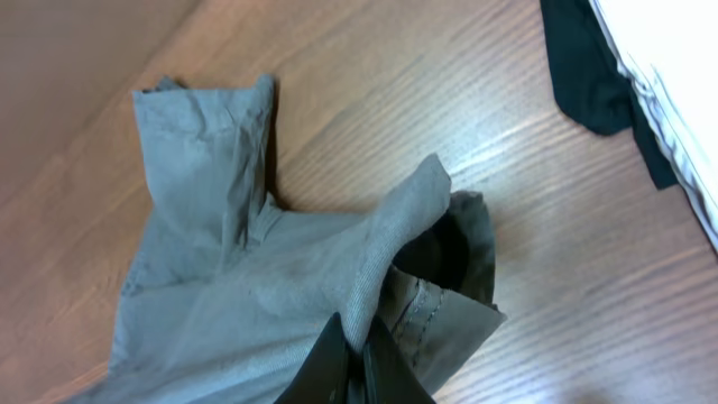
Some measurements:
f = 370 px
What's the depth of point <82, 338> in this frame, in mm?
approx. 631 mm

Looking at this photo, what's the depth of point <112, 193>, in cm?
approx. 59.2 cm

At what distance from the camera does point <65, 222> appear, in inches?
approx. 25.3 in

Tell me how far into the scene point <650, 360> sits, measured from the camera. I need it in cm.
approx. 31.8 cm

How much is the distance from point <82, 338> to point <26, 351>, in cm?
approx. 17.9 cm

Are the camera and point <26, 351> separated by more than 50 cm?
yes

